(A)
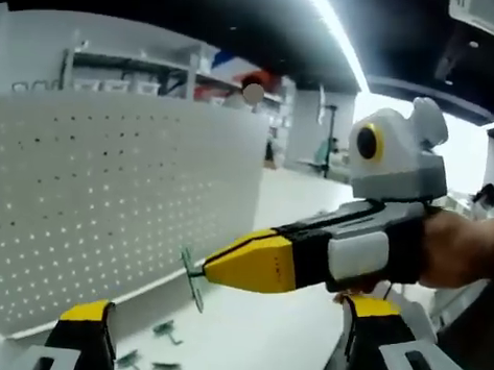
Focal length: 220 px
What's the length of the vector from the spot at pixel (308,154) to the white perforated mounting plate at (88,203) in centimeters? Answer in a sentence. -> The 3D distance between the spot at pixel (308,154) and the white perforated mounting plate at (88,203) comes to 530.7 centimetres.
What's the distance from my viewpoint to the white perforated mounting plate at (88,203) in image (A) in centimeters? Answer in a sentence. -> The distance from the camera to the white perforated mounting plate at (88,203) in image (A) comes out to 26.0 centimetres.
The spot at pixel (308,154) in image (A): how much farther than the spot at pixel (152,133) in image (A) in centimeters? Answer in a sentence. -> The range offset of the spot at pixel (308,154) in image (A) beyond the spot at pixel (152,133) in image (A) is 488.8 centimetres.
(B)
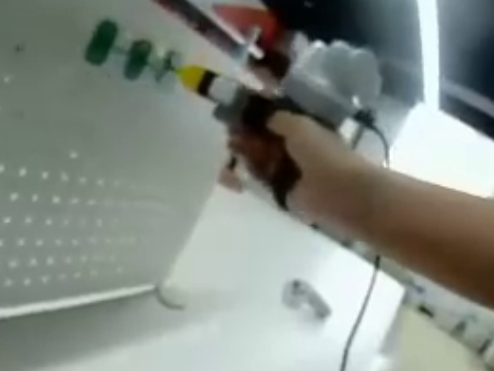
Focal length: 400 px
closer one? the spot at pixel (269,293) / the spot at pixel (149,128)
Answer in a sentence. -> Of the spot at pixel (149,128) and the spot at pixel (269,293), the one nearer the lens is the spot at pixel (149,128).
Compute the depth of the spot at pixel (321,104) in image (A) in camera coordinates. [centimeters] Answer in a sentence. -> The spot at pixel (321,104) in image (A) has a depth from the camera of 204.5 centimetres.
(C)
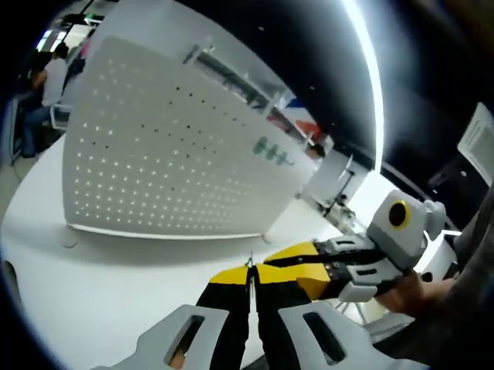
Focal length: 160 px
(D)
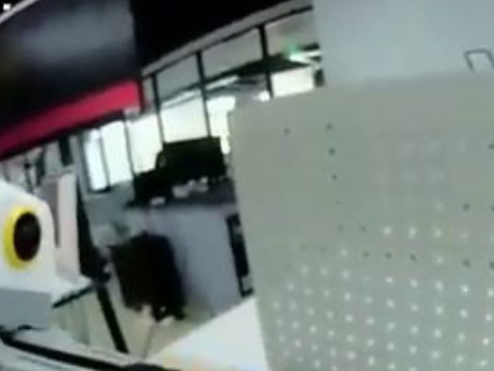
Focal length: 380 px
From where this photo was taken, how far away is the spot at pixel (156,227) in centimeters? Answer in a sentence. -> Along the camera's viewing axis, the spot at pixel (156,227) is 284.3 centimetres out.
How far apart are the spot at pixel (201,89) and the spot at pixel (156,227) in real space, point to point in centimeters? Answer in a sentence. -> The straight-line distance between the spot at pixel (201,89) and the spot at pixel (156,227) is 251.2 centimetres.
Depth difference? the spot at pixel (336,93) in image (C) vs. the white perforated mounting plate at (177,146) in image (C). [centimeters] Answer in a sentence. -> The camera's distance to the spot at pixel (336,93) in image (C) is greater than its distance to the white perforated mounting plate at (177,146) in image (C) by 230.7 centimetres.
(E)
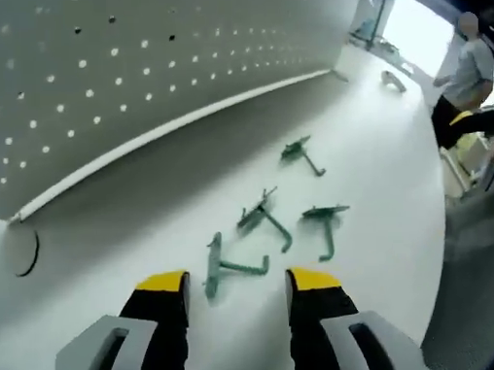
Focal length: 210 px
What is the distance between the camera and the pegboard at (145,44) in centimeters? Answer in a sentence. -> The pegboard at (145,44) lies at roughly 11.9 centimetres from the camera.
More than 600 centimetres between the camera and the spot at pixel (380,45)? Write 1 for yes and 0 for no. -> 0
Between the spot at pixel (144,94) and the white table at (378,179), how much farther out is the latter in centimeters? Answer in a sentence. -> Behind the spot at pixel (144,94), at a greater camera distance, sits the white table at (378,179), by 7.2 centimetres.
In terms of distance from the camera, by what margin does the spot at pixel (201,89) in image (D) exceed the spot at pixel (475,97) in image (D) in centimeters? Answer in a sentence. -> The additional distance from the camera to the spot at pixel (201,89) in image (D), beyond the spot at pixel (475,97) in image (D), is 455.4 centimetres.
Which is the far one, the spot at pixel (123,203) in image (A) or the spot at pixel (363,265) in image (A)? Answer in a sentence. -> Of the two, the spot at pixel (123,203) in image (A) and the spot at pixel (363,265) in image (A), the farther is the spot at pixel (123,203) in image (A).
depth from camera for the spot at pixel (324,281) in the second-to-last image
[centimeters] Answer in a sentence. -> The spot at pixel (324,281) in the second-to-last image sits 40.7 centimetres from the camera.
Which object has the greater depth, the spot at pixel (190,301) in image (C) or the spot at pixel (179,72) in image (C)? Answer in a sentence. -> When the spot at pixel (190,301) in image (C) and the spot at pixel (179,72) in image (C) are compared by camera distance, the farther is the spot at pixel (190,301) in image (C).
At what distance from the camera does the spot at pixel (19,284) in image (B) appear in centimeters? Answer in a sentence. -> The range from the camera to the spot at pixel (19,284) in image (B) is 38.1 centimetres.
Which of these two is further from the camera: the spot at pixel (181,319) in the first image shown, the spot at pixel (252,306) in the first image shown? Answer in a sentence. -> Of the spot at pixel (181,319) in the first image shown and the spot at pixel (252,306) in the first image shown, the one sitting further away is the spot at pixel (252,306) in the first image shown.
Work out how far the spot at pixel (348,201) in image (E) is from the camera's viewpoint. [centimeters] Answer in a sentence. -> The picture puts the spot at pixel (348,201) in image (E) at a depth of 19.4 centimetres.
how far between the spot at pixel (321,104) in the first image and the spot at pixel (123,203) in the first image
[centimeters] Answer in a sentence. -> A straight line from the spot at pixel (321,104) in the first image to the spot at pixel (123,203) in the first image would be 214.6 centimetres long.
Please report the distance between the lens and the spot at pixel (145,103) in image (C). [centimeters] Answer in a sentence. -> By my estimate, the spot at pixel (145,103) in image (C) is 19.2 centimetres from the camera.
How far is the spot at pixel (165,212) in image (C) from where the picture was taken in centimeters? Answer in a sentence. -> The picture puts the spot at pixel (165,212) in image (C) at a depth of 33.6 centimetres.
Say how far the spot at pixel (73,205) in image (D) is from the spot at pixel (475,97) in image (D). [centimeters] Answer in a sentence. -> Going straight from the spot at pixel (73,205) in image (D) to the spot at pixel (475,97) in image (D) covers 75.1 centimetres.
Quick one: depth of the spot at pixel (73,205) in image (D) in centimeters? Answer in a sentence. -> From where the picture was taken, the spot at pixel (73,205) in image (D) is about 76.5 centimetres away.
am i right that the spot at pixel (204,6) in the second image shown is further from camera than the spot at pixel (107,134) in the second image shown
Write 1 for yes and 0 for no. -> 1
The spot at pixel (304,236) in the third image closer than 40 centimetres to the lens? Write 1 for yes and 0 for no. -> 0
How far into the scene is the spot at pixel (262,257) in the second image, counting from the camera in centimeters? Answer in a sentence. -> The spot at pixel (262,257) in the second image sits 112.9 centimetres from the camera.
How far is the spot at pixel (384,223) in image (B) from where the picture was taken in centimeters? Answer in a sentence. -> The distance from the camera to the spot at pixel (384,223) in image (B) comes out to 29.0 centimetres.
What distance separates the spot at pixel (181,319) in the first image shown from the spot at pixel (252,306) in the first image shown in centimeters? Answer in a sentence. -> Taking depth into account, the spot at pixel (181,319) in the first image shown and the spot at pixel (252,306) in the first image shown are 14.5 centimetres apart.
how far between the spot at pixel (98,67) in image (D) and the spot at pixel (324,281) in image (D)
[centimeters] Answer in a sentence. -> The spot at pixel (324,281) in image (D) lies at a distance from the spot at pixel (98,67) in image (D) of about 56.5 centimetres.
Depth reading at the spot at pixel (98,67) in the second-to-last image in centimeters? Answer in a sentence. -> Relative to the camera, the spot at pixel (98,67) in the second-to-last image sits at a depth of 67.2 centimetres.
